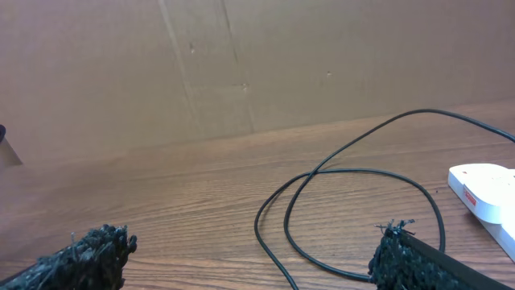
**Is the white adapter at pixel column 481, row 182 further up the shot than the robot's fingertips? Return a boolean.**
True.

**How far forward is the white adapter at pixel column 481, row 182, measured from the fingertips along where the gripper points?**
The white adapter at pixel column 481, row 182 lies ahead of the gripper tips, along the gripper axis, by 176 millimeters.

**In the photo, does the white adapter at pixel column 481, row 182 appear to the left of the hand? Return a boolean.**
false

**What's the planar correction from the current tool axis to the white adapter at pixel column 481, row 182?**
The in-plane displacement from the gripper axis to the white adapter at pixel column 481, row 182 amounts to 253 millimeters to the right and 89 millimeters down.

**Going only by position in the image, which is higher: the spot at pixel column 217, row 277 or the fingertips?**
The fingertips are higher in the image.

